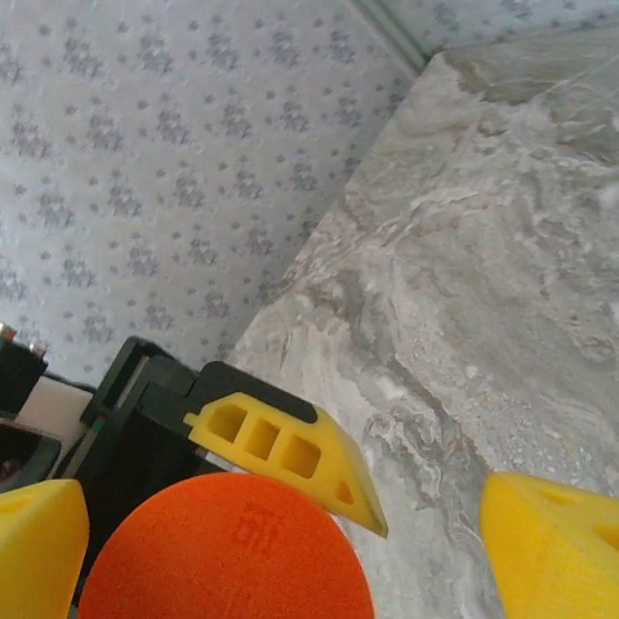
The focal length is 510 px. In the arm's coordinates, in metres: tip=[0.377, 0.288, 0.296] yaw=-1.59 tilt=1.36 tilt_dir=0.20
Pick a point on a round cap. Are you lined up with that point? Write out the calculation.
Round cap: pixel (231, 568)
Spot straight below the gripper: (283, 500)
Error right in the picture ≈ -0.005 m
Error up in the picture ≈ -0.012 m
Picture right, in the arm's axes = (cos(yaw), sin(yaw)) = (cos(-1.59), sin(-1.59)) = (-0.019, -1.000)
Picture up, in the arm's axes = (-sin(yaw), cos(yaw)) = (1.000, -0.019)
Move = error right * picture right + error up * picture up = -0.005 * (-0.019, -1.000) + (-0.012) * (1.000, -0.019) = (-0.012, 0.005) m
New position = tip + move = (0.377, 0.288) + (-0.012, 0.005) = (0.365, 0.293) m
Length of the move = sqrt((-0.012)^2 + 0.005^2) = 0.013 m
Lined up (within 0.02 m)? 0.013 < 0.02, so yes
